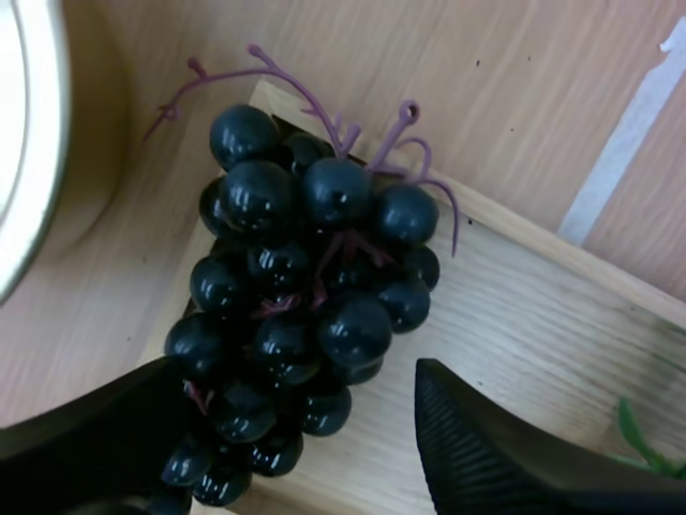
Which is further off, the surface at (268, 279) or the surface at (25, 459)?
=> surface at (268, 279)
i need the depth for the surface at (540, 255)
I need it in inches. Number only.
=> 6.3
Is the surface at (646, 464) at less than 17 in from the camera?
=> Yes.
Does the gap between the lens and the surface at (587, 123) exceed 10 in?
=> No.
So how far away from us is the surface at (441, 54) in this picture, in inches? Number only.
=> 6.1
